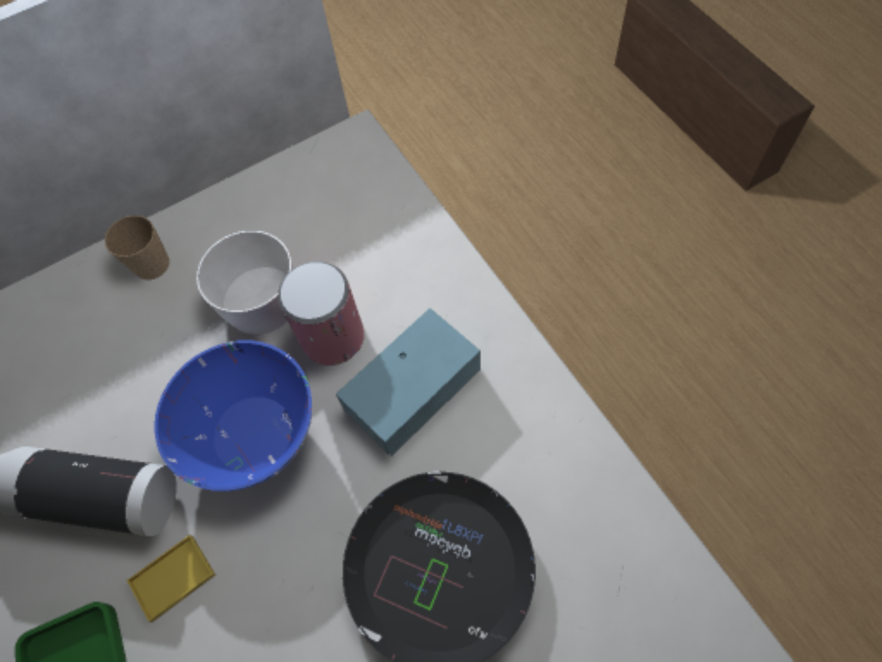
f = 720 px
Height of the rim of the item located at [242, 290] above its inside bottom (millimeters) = 65
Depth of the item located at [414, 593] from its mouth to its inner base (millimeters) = 16
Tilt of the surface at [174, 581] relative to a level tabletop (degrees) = 0
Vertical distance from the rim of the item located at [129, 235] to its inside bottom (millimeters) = 59
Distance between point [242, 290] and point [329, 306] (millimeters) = 187
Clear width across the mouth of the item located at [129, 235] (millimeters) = 55
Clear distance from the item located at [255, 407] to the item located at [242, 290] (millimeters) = 35
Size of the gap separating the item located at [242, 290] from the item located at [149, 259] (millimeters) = 74
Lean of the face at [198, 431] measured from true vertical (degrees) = 33
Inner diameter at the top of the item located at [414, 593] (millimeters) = 183
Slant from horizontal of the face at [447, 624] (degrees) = 0
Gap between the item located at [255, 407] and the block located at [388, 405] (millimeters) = 26
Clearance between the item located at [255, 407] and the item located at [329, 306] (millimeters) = 24
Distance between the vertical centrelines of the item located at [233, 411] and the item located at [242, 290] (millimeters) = 167
